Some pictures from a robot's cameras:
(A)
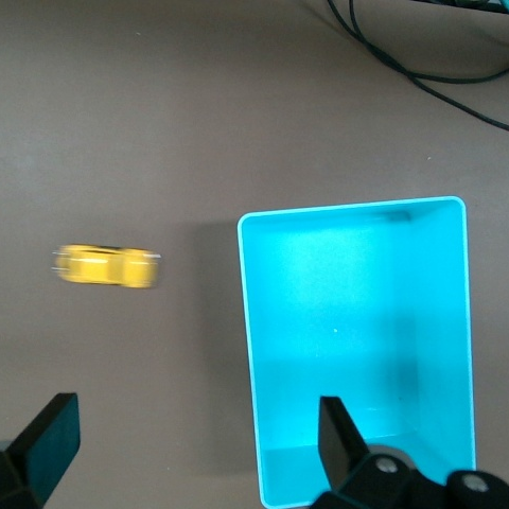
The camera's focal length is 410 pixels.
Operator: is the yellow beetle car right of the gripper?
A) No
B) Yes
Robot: A
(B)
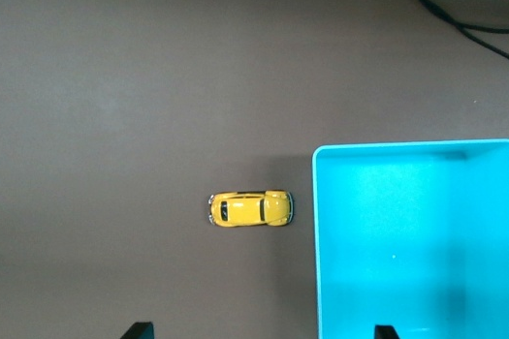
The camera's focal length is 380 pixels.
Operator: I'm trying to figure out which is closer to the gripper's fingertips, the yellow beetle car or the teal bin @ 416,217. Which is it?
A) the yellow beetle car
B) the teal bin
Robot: A
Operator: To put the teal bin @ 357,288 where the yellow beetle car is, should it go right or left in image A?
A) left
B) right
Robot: A
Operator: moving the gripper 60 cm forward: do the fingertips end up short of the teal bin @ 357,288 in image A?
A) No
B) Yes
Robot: A
